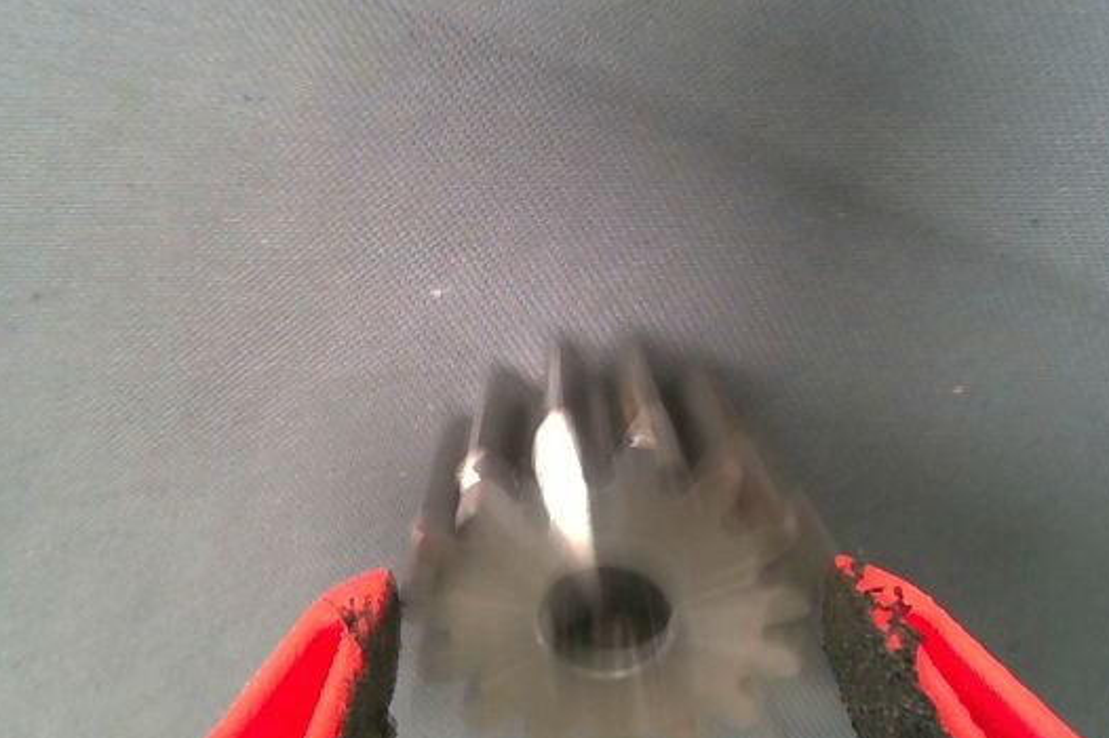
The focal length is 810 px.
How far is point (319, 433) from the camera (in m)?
0.12
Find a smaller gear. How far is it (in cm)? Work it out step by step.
Position in the image: (608, 545)
Edges: (420, 525), (804, 578)
Apparent span = sqrt((804 - 420)^2 + (578 - 525)^2) = 388 px
True span ≈ 4.2 cm
Distance from the camera = focal length * true span / apparent span = 810 * 4.2 / 388 = 8.8 cm
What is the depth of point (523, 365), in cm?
11.9
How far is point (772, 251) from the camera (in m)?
0.11
